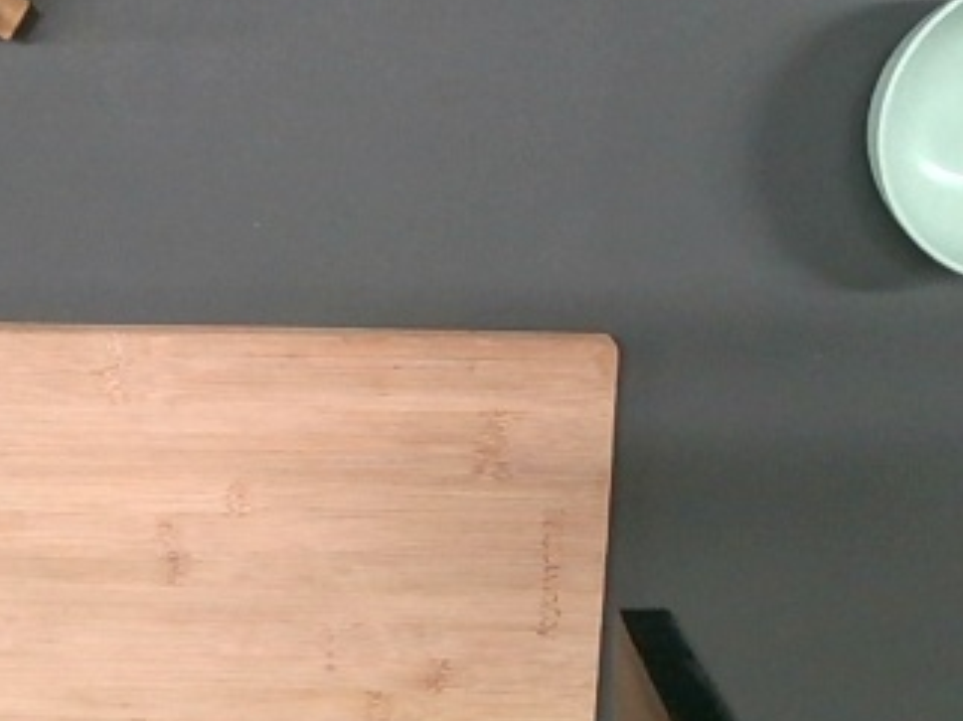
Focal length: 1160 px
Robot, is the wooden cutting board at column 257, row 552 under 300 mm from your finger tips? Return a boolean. False
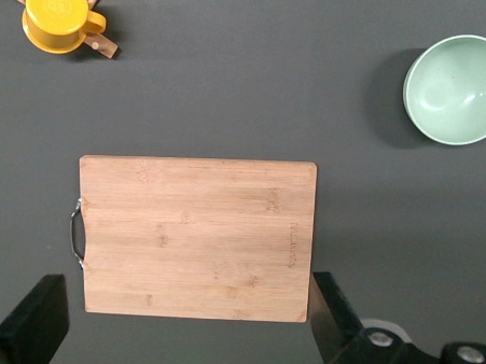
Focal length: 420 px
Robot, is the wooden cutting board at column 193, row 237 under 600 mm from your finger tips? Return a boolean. True
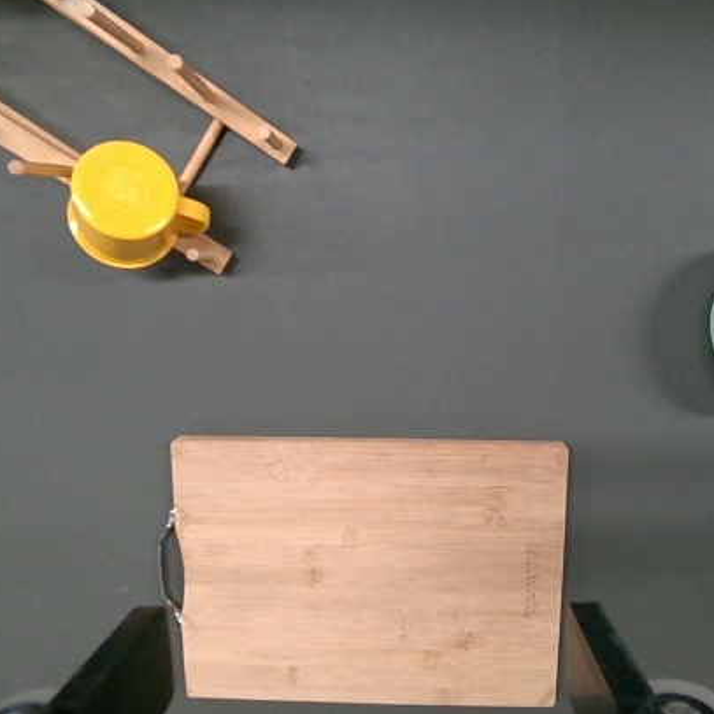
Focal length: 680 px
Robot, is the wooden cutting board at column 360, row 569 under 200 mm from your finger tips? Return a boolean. False
